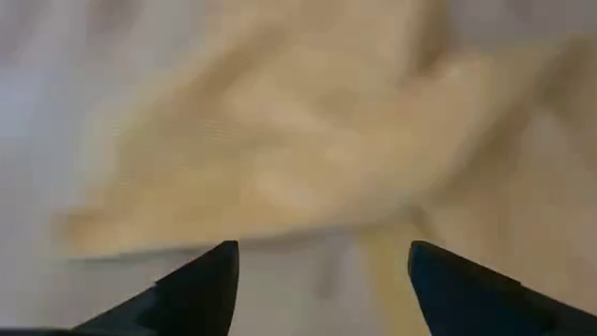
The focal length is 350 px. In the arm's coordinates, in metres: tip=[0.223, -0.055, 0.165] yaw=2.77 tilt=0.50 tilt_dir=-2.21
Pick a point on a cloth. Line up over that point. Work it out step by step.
Cloth: pixel (302, 139)
Where the gripper would land: (277, 247)
Offset right in the image: about 0.018 m
Offset up in the image: about 0.085 m
Image right, in the arm's axes = (cos(yaw), sin(yaw)) = (cos(2.77), sin(2.77)) = (-0.932, 0.363)
Image up, in the arm's axes = (-sin(yaw), cos(yaw)) = (-0.363, -0.932)
Move = offset right * image right + offset up * image up = 0.018 * (-0.932, 0.363) + 0.085 * (-0.363, -0.932) = (-0.048, -0.073) m
New position = tip + move = (0.223, -0.055) + (-0.048, -0.073) = (0.175, -0.128) m
Distance to move = sqrt((-0.048)^2 + (-0.073)^2) = 0.087 m
Already lined up (within 0.02 m)? 0.087 >= 0.02, so no
